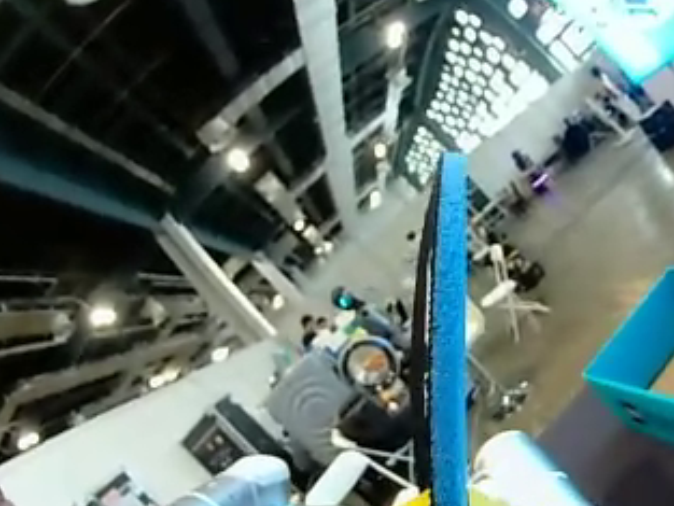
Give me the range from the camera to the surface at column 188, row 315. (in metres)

Estimated at 7.475 metres.

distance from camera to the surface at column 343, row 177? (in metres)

Roughly 7.644 metres from the viewpoint.

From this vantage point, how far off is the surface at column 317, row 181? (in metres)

The depth is 7.897 metres.

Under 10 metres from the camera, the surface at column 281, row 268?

Yes

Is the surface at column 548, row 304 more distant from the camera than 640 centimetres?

No

